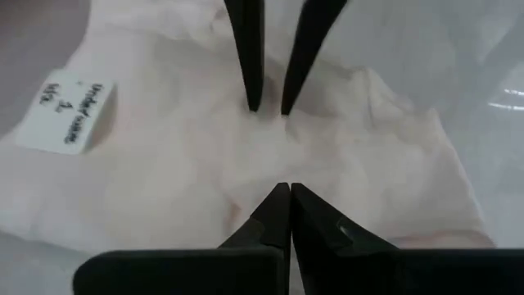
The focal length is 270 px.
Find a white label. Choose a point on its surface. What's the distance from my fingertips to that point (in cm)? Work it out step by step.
Where the fingertips would meet: at (288, 196), depth ~ 11.0 cm
White label: at (70, 112), depth ~ 13.4 cm
Forward = object depth - fingertip depth = 13.4 - 11.0 = 2.4 cm
Right of the fingertips ~ -10.9 cm
Down from the fingertips ~ -3.8 cm
Distance = sqrt(forward**2 + right**2 + down**2) = sqrt(2.4**2 + (-10.9)**2 + (-3.8)**2) = 11.8 cm
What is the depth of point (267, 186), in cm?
12.7
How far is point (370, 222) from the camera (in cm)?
11.9
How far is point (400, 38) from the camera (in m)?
0.20
